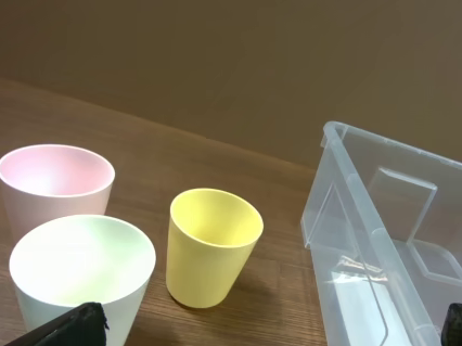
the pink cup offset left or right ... 0.19 m left
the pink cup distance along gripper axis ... 0.21 m
